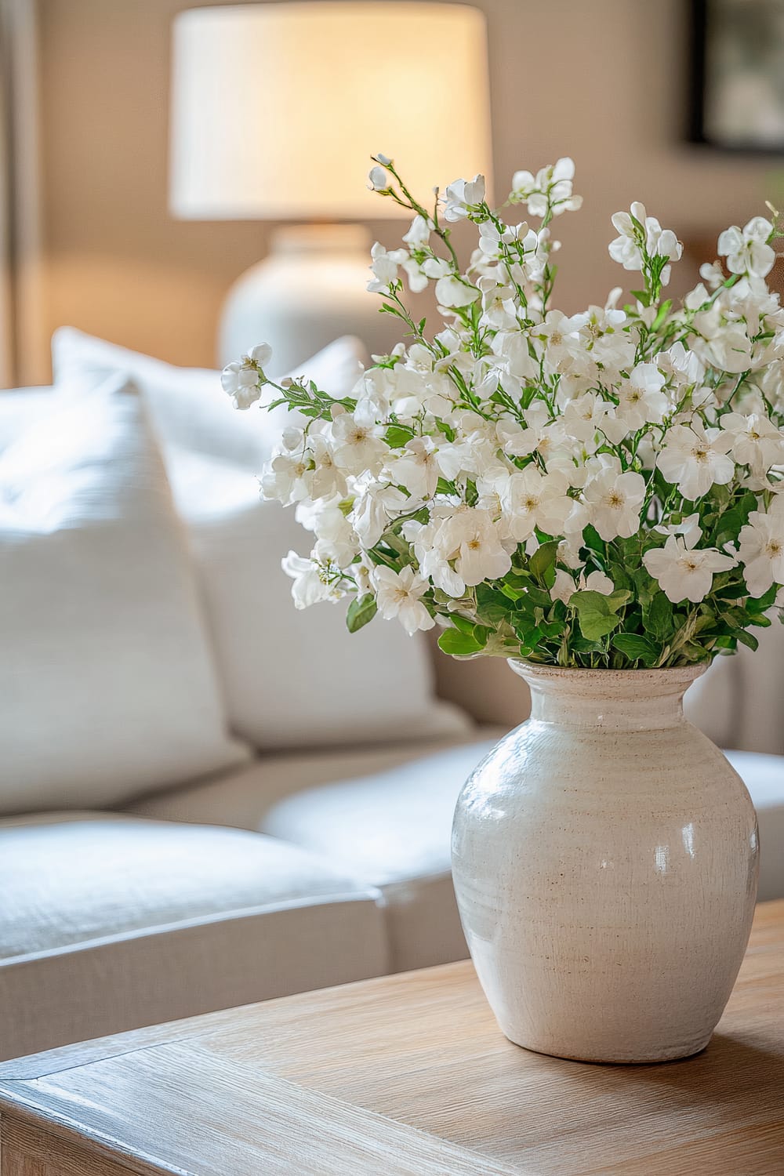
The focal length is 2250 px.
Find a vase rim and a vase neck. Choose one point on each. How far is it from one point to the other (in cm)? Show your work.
Vase rim: pixel (607, 674), depth ≈ 152.6 cm
Vase neck: pixel (607, 696), depth ≈ 153.2 cm
Offset across the image ≈ 1.5 cm
Depth offset = 153.2 − 152.6 = 0.6 cm
Straight-line distance = √(offset across the image² + depth offset²) = √(1.5² + 0.6²) = 1.6 cm
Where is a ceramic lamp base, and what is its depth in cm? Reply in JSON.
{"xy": [306, 298], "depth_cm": 323.4}
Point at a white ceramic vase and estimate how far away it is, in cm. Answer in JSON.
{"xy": [607, 870], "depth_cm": 150.2}
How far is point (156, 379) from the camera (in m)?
2.661
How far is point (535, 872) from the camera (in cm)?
151.5
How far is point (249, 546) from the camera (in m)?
2.535
